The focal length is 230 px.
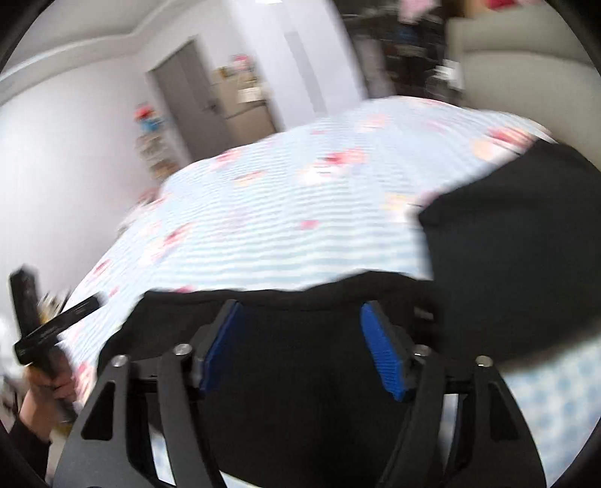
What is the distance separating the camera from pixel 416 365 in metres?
0.075

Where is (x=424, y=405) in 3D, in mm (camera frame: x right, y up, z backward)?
(38, -48, -51)

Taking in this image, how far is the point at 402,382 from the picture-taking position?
67 millimetres

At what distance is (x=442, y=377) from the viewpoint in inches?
2.39

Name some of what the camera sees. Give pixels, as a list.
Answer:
- grey door [188, 98]
- garment [301, 394]

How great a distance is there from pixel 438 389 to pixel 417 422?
16mm

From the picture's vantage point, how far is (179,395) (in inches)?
2.08

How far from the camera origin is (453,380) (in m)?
0.064

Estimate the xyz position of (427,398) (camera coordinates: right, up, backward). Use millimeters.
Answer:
(40, -47, -54)

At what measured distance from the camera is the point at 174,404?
0.161ft

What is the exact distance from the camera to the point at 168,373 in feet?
0.203

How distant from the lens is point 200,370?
6.9cm
